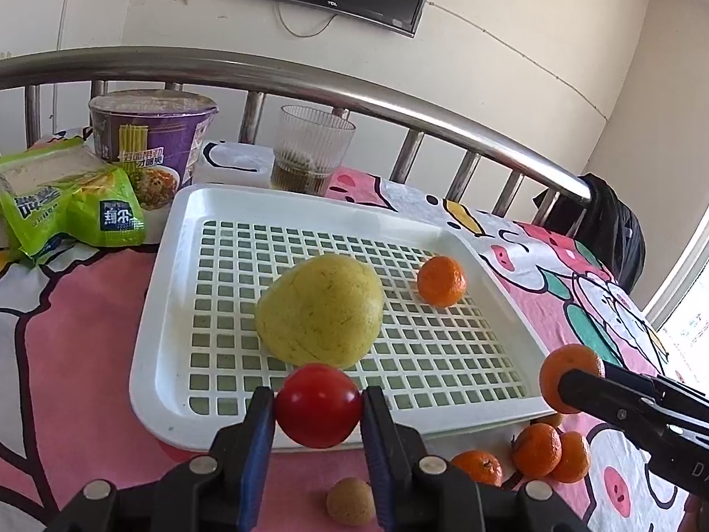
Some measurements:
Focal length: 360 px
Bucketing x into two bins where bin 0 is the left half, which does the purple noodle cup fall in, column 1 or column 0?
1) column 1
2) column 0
2) column 0

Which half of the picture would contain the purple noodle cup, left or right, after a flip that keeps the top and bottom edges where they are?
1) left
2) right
2) right

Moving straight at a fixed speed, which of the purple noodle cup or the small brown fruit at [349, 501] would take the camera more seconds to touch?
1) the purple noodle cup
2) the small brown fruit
1) the purple noodle cup

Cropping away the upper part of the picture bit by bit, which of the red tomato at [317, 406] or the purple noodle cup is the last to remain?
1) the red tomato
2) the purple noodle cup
1) the red tomato

